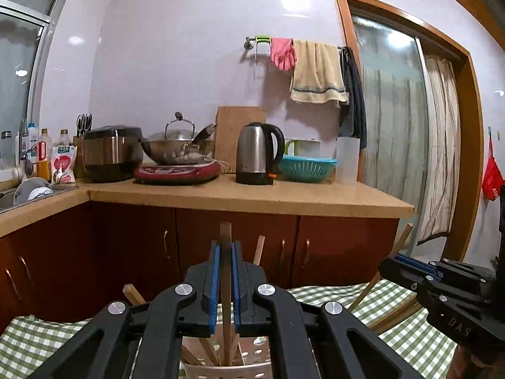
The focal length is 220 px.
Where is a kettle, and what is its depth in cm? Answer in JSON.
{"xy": [257, 164], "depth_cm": 77.6}
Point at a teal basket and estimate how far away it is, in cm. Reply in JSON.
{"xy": [296, 168], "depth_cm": 85.1}
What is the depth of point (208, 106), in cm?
110.6
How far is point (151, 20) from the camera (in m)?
1.023
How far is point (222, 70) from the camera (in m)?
1.052
